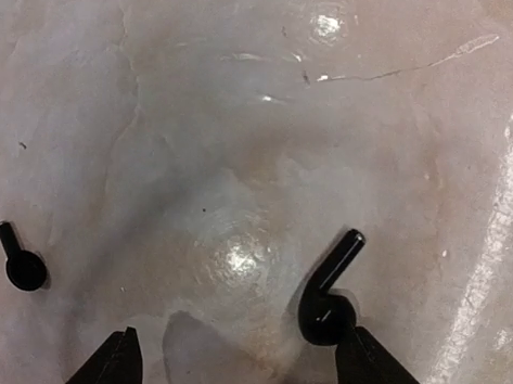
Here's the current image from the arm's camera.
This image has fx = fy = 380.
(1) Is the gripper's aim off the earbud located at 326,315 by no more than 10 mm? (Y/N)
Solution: N
